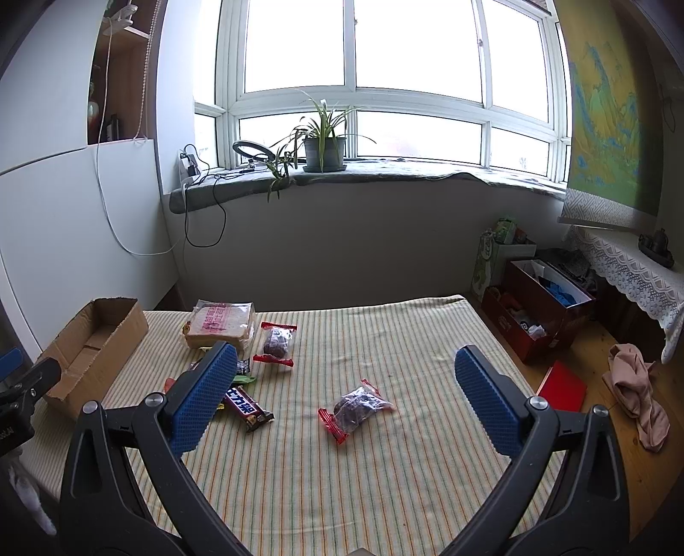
Prompt: The potted plant at (323, 145) is how far from the chocolate bar at (248, 406)? No need to be exact. Write numbers in words.
Response: Sixty-nine centimetres.

Prompt: Need the farther of the potted plant at (323, 145) and the chocolate bar at (248, 406) from the camera.
Response: The potted plant.

Prompt: How far off is the surface at (550, 135) from whoever took this picture? No need to be exact. Write numbers in words.
Response: One hundred thirty-one centimetres.

